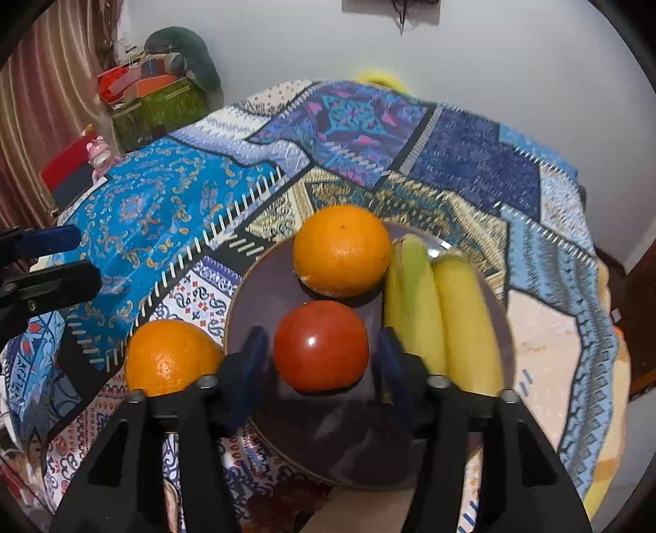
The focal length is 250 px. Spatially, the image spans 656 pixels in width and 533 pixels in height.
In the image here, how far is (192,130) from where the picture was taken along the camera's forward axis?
30.4 cm

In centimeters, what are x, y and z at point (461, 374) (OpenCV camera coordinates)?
(7.3, 5.3, 10.9)

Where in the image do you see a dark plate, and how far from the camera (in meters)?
(254,283), 0.164 meters

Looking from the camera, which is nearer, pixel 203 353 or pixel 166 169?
pixel 203 353

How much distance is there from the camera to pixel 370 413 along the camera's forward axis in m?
0.12

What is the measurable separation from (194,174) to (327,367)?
9.81 inches

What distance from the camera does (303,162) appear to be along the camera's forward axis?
0.26m

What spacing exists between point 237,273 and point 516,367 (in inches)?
8.73

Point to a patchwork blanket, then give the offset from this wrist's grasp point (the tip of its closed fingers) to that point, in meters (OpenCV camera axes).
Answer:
[164, 205], offset (-0.156, -0.102, 0.082)

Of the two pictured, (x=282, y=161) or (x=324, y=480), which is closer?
(x=324, y=480)

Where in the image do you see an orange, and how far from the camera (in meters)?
[342, 250], 0.145 meters

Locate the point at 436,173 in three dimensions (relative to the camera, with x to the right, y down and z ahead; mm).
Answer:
(148, -125, 281)

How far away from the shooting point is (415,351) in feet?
0.38

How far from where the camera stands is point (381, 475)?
0.303 feet

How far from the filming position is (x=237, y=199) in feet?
0.71

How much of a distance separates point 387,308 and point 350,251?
1.59 inches

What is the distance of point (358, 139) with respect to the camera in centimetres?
30.6

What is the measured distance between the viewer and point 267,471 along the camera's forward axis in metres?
0.11

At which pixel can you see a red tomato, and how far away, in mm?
(321,345), 106 mm

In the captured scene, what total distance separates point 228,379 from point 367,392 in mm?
87

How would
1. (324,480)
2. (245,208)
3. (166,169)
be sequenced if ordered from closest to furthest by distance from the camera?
(324,480) < (245,208) < (166,169)
